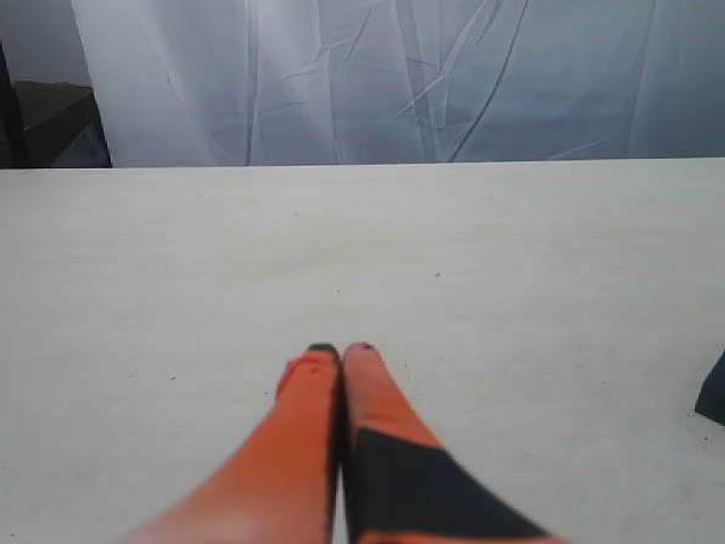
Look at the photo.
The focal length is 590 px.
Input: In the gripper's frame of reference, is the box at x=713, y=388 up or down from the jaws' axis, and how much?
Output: 139mm down
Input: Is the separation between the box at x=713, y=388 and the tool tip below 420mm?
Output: yes
